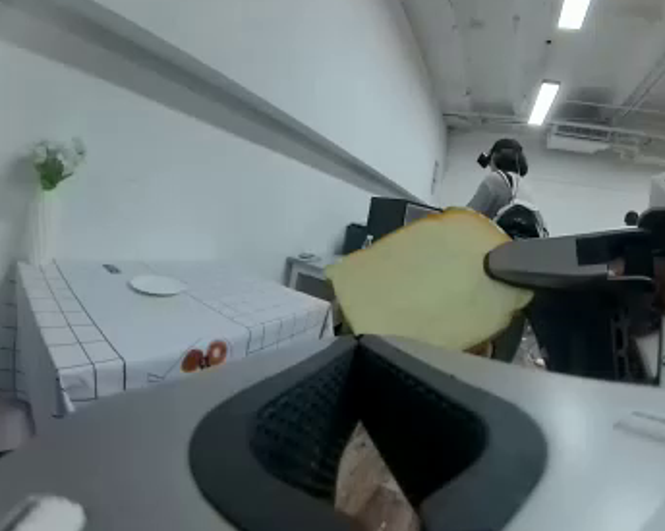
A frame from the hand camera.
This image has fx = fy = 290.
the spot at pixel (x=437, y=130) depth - 373.6 cm
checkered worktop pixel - (x=115, y=336)
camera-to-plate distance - 80.3 cm
